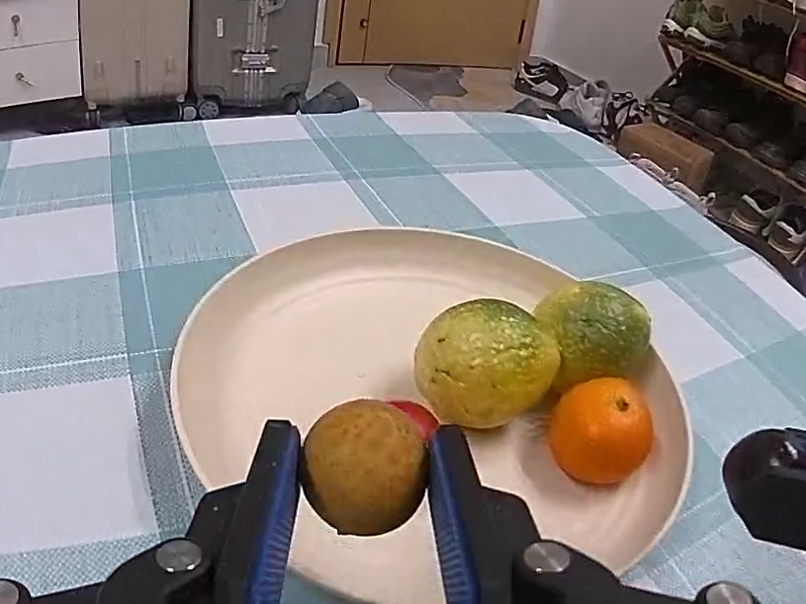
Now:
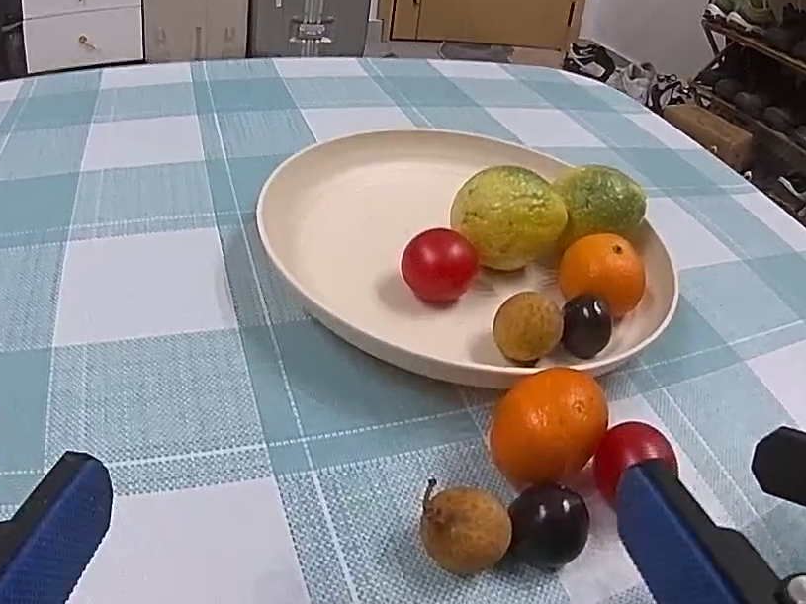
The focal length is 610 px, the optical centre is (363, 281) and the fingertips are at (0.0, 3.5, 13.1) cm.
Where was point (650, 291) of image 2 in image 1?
[657, 442]
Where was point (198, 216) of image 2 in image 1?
[107, 360]
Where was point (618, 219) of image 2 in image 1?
[620, 355]
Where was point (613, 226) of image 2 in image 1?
[614, 365]
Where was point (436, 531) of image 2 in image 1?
out of view
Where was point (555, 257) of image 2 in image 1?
[544, 405]
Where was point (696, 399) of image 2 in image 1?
[707, 565]
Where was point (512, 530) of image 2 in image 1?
out of view
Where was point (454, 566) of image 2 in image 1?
out of view
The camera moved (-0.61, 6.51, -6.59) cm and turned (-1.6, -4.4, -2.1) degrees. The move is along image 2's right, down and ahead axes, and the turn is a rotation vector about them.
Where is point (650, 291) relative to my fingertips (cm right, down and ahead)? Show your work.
Same point in image 1: (657, 442)
Lens distortion: too large to triangulate
Depth by eye ≈ 31.2 cm
Right of the camera ≈ 15.9 cm
Down from the camera ≈ 0.5 cm
Offset = (right, down, depth) - fingertips = (15.9, 0.5, 31.2) - (0.0, 3.5, 13.1) = (15.9, -3.0, 18.1) cm
Between the fingers? no
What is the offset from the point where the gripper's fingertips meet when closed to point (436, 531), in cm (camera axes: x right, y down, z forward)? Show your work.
Same point in image 1: out of view, so can't triangulate
Depth by eye ≈ 18.4 cm
Right of the camera ≈ 2.3 cm
Down from the camera ≈ 8.1 cm
Offset = (right, down, depth) - fingertips = (2.3, 8.1, 18.4) - (0.0, 3.5, 13.1) = (2.3, 4.6, 5.3) cm
Between the fingers? no
